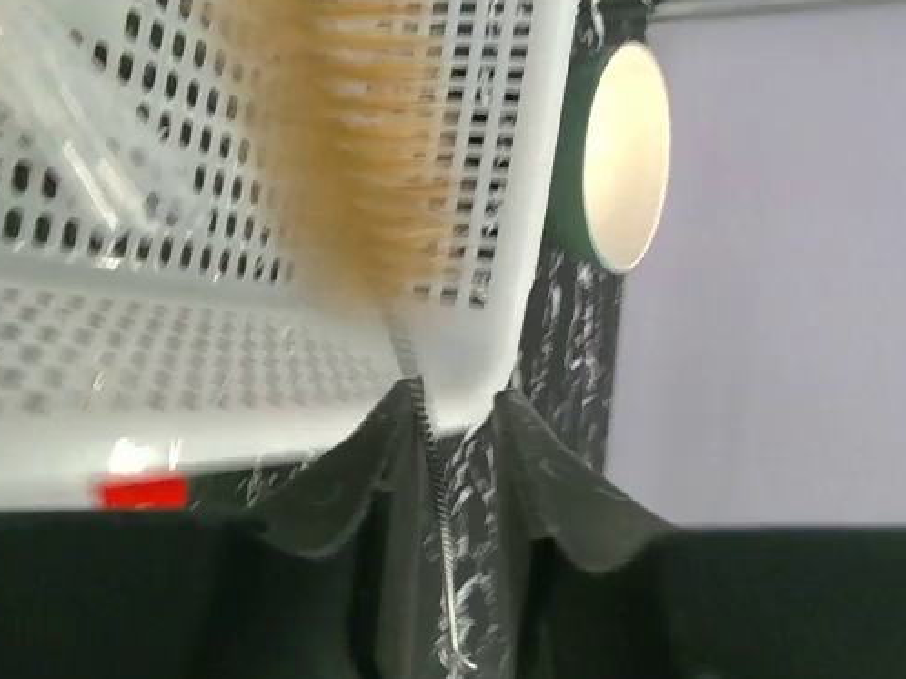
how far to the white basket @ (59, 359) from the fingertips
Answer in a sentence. The distance from the fingertips to the white basket @ (59, 359) is 116 millimetres.
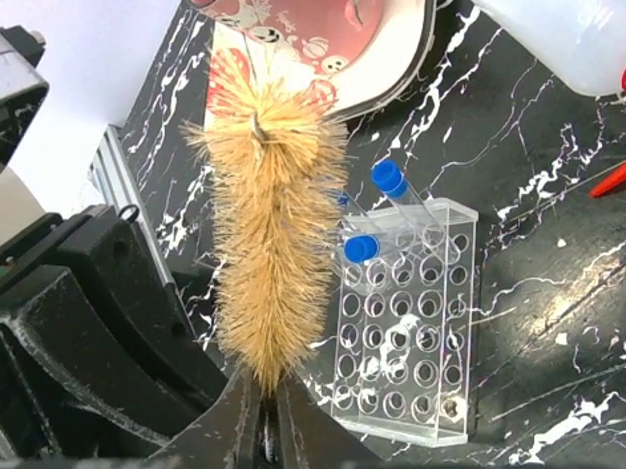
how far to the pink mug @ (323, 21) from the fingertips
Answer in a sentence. The distance from the fingertips to the pink mug @ (323, 21) is 285 millimetres.
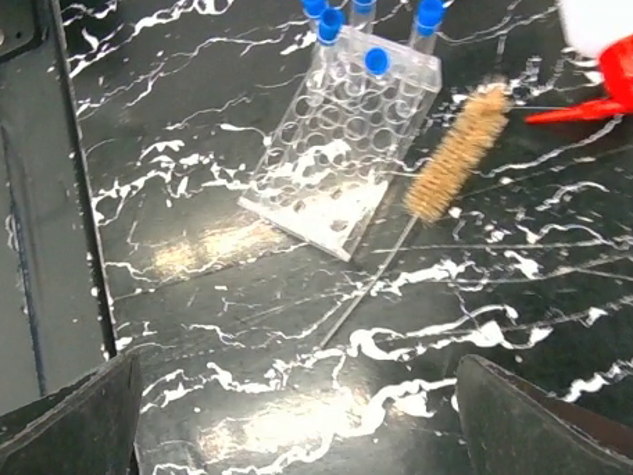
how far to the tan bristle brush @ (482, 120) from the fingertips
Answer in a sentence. The distance from the fingertips to the tan bristle brush @ (482, 120) is 246 millimetres.
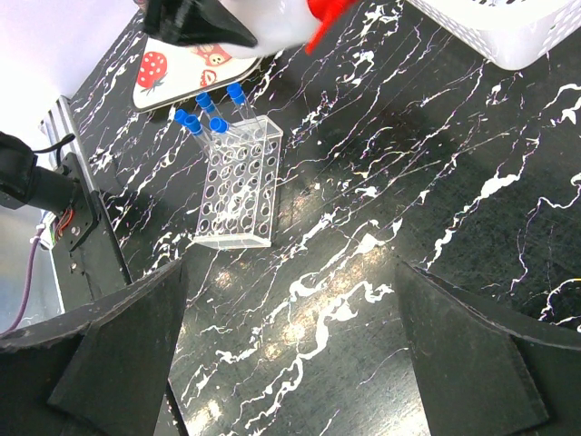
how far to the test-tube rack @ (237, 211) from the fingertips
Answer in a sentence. The distance from the fingertips to the test-tube rack @ (237, 211) is 252 millimetres.
